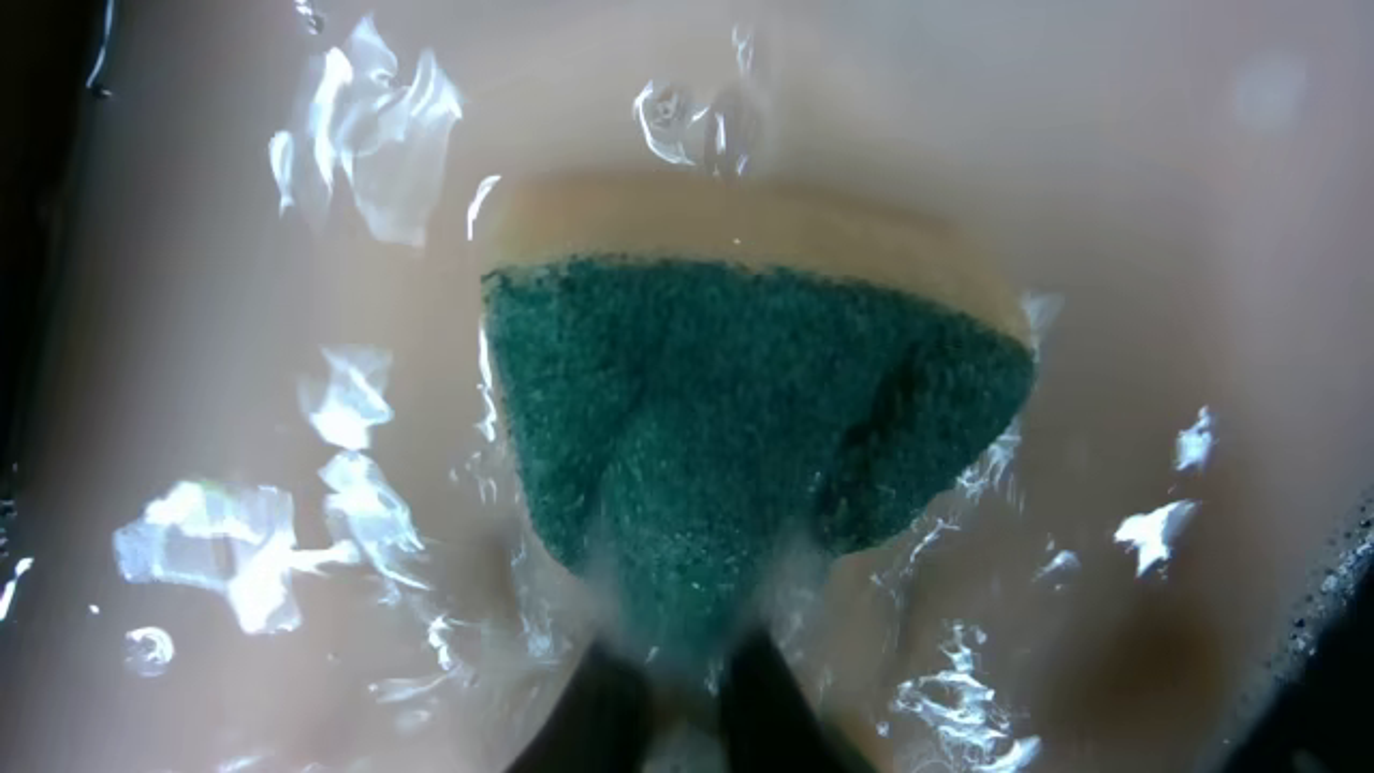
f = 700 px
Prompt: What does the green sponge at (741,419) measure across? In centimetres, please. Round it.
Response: 6 cm.

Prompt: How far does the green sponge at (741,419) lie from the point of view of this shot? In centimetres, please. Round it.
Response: 9 cm.

